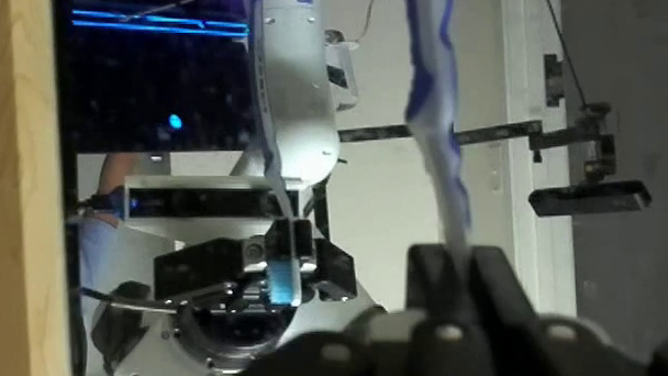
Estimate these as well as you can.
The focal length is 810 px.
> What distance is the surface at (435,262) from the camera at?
Maybe 15.8 centimetres.
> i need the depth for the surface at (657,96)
It's roughly 213.2 centimetres from the lens.
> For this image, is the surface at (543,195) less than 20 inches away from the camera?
no
